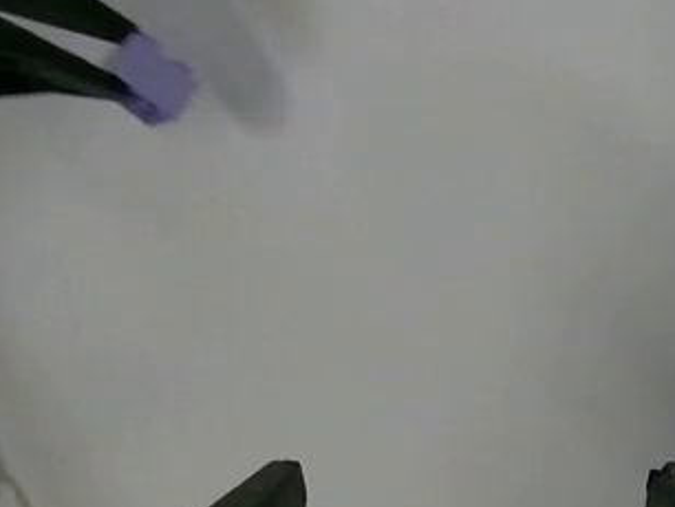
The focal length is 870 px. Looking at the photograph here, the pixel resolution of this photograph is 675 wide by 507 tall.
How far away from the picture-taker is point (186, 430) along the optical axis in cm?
48.5

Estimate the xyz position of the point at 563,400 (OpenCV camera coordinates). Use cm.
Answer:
(8.6, 5.6, 32.2)

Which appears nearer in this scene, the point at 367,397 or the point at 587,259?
the point at 587,259

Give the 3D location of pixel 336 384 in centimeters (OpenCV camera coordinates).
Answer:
(0.0, 6.1, 40.8)

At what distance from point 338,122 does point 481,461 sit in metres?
0.17

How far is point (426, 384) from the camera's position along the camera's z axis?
370mm

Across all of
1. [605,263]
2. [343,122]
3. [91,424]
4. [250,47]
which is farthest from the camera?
[91,424]

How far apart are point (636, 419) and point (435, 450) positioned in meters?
0.10

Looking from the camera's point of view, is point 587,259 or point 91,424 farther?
point 91,424

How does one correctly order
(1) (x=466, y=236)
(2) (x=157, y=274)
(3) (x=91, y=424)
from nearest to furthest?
(1) (x=466, y=236), (2) (x=157, y=274), (3) (x=91, y=424)

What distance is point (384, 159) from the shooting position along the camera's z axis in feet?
1.31

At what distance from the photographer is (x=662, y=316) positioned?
0.30 meters

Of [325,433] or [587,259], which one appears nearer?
[587,259]

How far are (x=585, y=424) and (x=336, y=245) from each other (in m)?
0.15

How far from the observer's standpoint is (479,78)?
36.5 centimetres

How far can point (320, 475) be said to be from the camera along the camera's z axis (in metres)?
0.41

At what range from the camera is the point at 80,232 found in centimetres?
57.4

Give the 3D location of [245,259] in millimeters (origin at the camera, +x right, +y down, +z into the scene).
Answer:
(-45, 4, 460)

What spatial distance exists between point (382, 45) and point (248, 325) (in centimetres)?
15.4

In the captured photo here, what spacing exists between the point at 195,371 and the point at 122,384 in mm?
69

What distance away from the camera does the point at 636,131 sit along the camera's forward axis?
312 mm

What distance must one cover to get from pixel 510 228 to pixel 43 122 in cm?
37.8

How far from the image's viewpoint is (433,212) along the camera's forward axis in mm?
375
